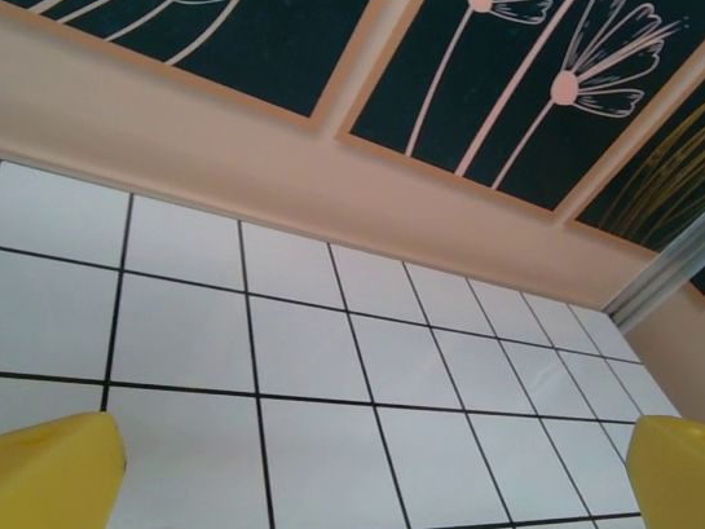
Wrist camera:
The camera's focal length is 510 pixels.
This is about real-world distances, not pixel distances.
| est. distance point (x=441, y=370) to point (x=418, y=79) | 11.0 inches. |
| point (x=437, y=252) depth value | 25.6 inches. |
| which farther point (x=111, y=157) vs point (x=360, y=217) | Point (x=360, y=217). |
